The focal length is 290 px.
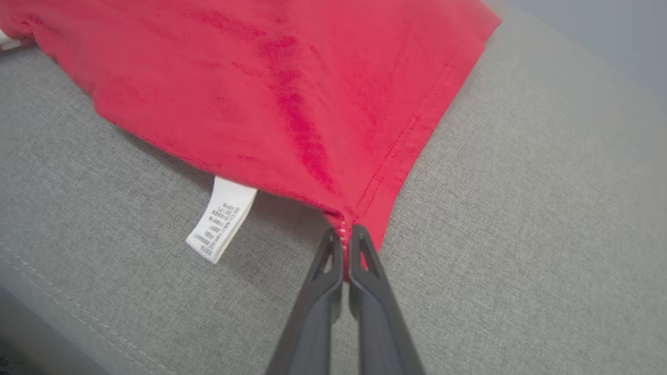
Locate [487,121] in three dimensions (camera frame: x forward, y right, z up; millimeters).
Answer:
(200, 106, 45)

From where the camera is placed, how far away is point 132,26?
0.594 ft

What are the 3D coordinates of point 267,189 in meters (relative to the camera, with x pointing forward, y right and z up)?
(0.132, -0.030, -0.001)

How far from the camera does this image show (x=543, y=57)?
0.263 metres

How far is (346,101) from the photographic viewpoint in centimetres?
17.7

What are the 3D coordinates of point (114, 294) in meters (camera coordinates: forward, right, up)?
(0.130, -0.101, -0.049)

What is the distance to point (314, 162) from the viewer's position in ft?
0.478

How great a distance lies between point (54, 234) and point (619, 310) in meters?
0.308

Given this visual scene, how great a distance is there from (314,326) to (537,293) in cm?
14.8

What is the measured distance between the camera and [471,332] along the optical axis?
0.136 metres

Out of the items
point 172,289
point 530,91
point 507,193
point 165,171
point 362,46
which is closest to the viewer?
point 172,289

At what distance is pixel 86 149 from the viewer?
0.153 metres

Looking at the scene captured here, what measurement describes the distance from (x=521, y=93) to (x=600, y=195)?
94 mm

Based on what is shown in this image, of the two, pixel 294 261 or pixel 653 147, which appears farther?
pixel 653 147

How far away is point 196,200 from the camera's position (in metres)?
0.146

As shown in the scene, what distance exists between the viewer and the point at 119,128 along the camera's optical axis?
0.523ft

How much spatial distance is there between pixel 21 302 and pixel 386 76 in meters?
0.235

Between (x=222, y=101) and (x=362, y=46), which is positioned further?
(x=362, y=46)

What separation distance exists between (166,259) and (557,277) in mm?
208

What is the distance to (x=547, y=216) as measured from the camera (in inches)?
6.81

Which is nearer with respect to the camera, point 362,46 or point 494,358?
point 494,358

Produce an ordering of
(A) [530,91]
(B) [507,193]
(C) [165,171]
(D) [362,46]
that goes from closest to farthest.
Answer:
(C) [165,171], (B) [507,193], (D) [362,46], (A) [530,91]

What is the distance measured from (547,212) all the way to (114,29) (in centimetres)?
28.7
